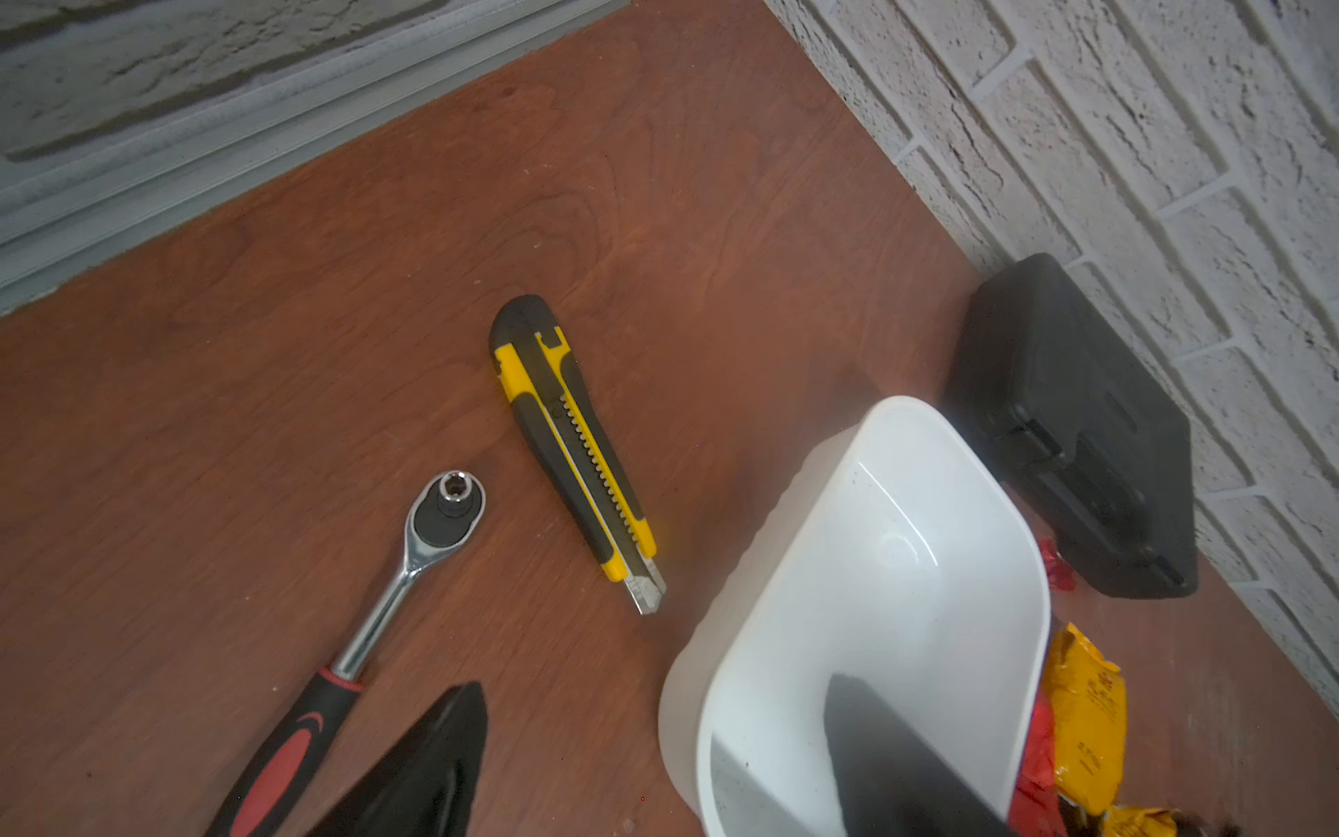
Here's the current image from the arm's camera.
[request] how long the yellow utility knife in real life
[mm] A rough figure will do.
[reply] 163 mm
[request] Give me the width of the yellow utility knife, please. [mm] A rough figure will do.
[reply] 35 mm
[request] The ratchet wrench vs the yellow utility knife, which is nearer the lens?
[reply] the ratchet wrench
